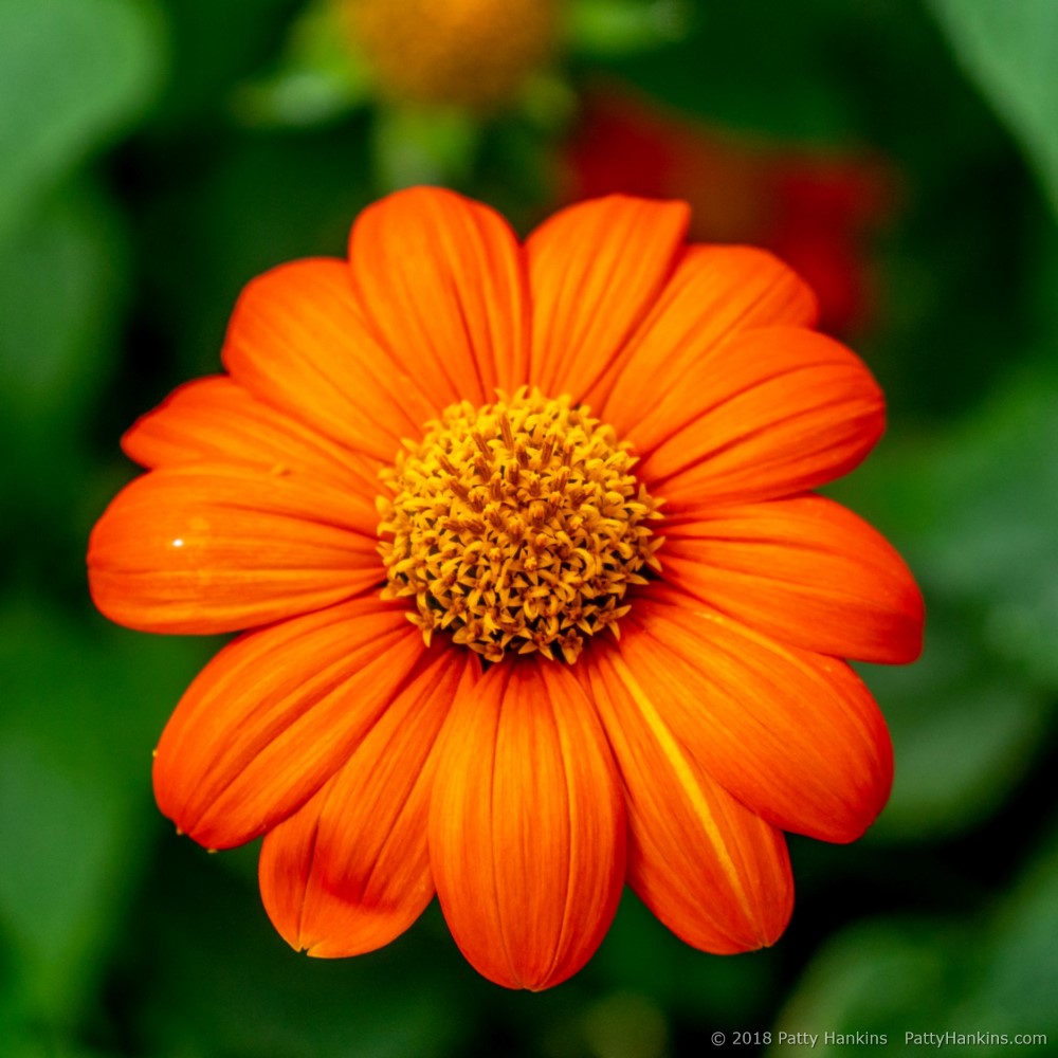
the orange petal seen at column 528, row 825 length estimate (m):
0.028
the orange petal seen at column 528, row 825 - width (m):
0.017
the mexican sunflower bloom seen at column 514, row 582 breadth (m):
0.075
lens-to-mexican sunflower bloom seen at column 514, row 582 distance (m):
0.172
